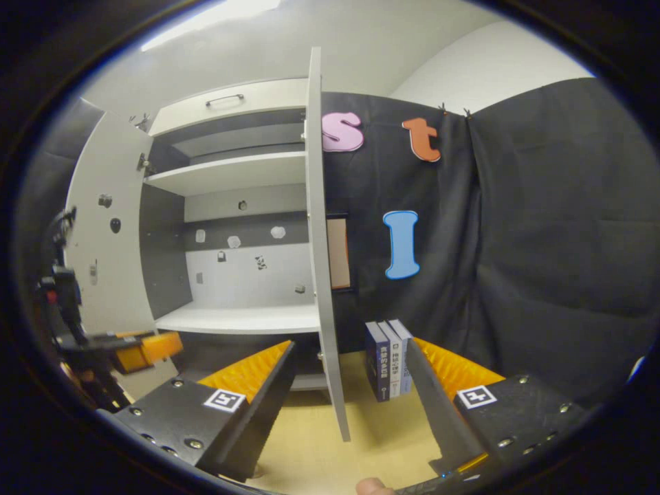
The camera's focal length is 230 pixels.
1. Report the point-to-point distance between the spot at (353, 192) and the black cloth wall at (526, 241). [millimeters] Tell me briefly.
About 737 millimeters apart.
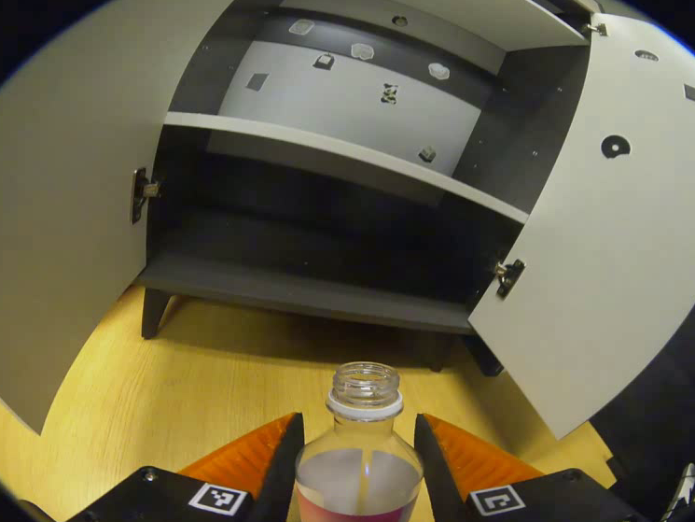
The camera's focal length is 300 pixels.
2. Report the point-to-point distance between the cabinet at (324, 288) and the bottle at (359, 478). [millimeters] Tell me briefly.
About 290 millimeters apart.
